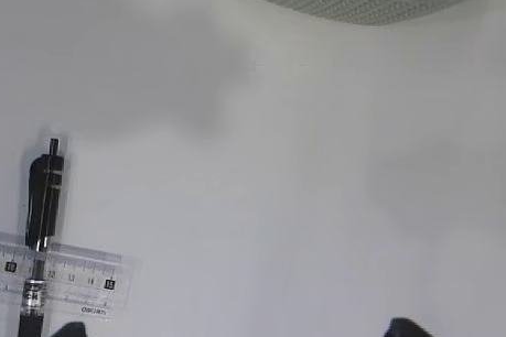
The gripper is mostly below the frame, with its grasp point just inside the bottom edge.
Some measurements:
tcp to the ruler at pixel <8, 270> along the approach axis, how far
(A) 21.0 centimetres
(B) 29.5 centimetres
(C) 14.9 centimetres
(C)
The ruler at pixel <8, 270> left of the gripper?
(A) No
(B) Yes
(B)
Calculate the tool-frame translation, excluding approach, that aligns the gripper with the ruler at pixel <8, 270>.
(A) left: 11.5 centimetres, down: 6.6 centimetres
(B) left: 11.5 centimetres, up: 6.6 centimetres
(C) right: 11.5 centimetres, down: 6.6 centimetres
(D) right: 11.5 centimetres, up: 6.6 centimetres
(A)
